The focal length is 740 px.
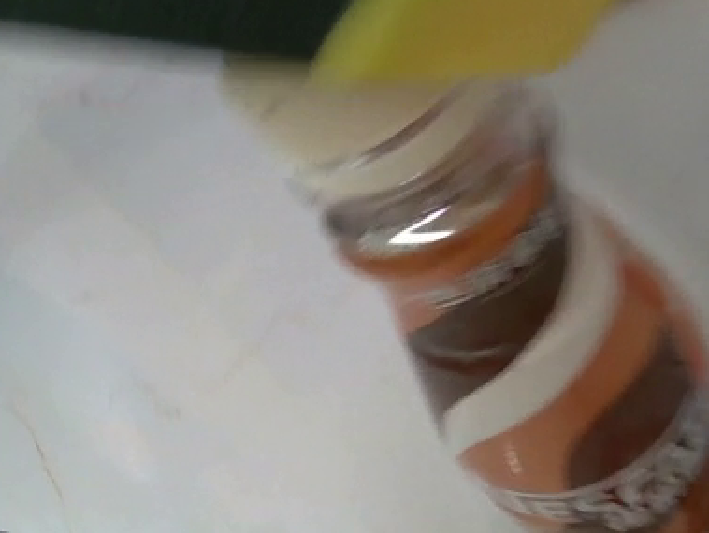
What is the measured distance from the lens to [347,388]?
25.6 centimetres

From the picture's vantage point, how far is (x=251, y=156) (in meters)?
0.349

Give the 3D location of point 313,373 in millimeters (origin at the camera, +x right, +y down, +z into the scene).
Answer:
(-15, 39, 265)

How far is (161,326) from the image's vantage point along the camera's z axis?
1.002 feet

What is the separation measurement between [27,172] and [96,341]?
0.481ft

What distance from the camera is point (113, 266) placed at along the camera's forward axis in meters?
0.339

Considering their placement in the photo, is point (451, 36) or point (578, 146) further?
point (578, 146)

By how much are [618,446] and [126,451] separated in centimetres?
20.2

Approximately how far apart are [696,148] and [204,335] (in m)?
0.197

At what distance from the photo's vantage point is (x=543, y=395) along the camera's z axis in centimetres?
11.7

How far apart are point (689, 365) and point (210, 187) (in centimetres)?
25.2

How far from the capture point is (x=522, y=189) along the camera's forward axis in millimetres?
99

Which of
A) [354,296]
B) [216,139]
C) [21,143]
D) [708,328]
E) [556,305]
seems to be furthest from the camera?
[21,143]

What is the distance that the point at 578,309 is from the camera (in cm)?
11.4

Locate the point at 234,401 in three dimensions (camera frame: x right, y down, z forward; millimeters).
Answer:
(-44, 50, 270)

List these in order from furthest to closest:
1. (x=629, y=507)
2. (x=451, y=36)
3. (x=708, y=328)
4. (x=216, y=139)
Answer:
(x=216, y=139)
(x=708, y=328)
(x=629, y=507)
(x=451, y=36)

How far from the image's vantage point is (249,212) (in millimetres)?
326

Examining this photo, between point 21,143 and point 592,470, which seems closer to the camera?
point 592,470

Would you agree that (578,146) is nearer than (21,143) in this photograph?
Yes

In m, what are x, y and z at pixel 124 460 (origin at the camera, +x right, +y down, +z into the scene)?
(-0.086, 0.073, 0.272)

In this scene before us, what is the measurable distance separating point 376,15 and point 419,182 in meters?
0.033

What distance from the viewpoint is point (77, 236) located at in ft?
1.187

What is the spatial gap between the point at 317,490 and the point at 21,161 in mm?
287
